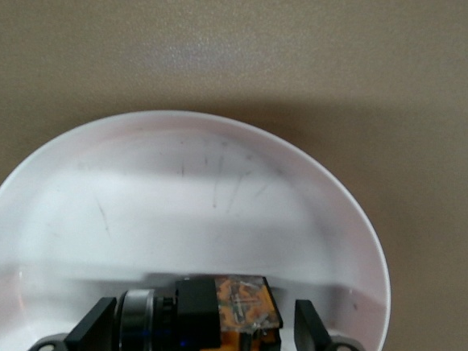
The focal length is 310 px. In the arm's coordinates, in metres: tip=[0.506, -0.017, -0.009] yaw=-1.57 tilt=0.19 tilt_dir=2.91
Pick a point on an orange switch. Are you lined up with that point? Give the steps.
Orange switch: pixel (212, 326)
Going straight down, the gripper lands at: (209, 308)
Gap right in the image ≈ 0.005 m
Gap up in the image ≈ 0.020 m (as if seen from straight overhead; perspective puts the point's pixel below the landing spot)
Image right, in the arm's axes = (cos(yaw), sin(yaw)) = (cos(-1.57), sin(-1.57)) = (0.001, -1.000)
Image up, in the arm's axes = (-sin(yaw), cos(yaw)) = (1.000, 0.001)
Move = gap right * image right + gap up * image up = 0.005 * (0.001, -1.000) + 0.020 * (1.000, 0.001) = (0.020, -0.005) m
Goal = tip + move = (0.506, -0.017) + (0.020, -0.005) = (0.526, -0.022) m
Distance to move = sqrt(0.020^2 + (-0.005)^2) = 0.021 m
Lined up (within 0.02 m)? 0.021 >= 0.02, so no
